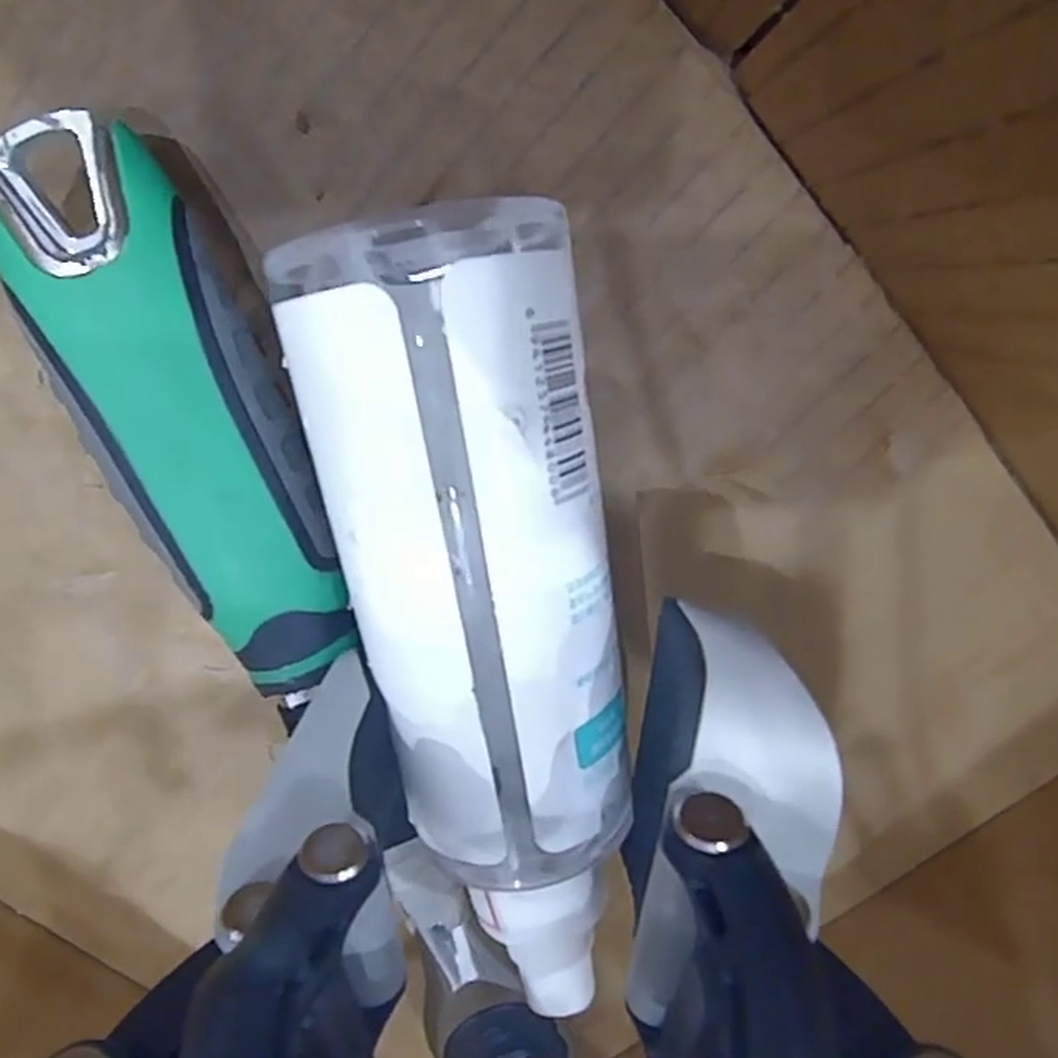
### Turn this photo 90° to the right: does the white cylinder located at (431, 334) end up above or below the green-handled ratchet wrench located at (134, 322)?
below

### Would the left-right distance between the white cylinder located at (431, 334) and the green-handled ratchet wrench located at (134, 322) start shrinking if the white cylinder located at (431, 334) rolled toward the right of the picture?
no

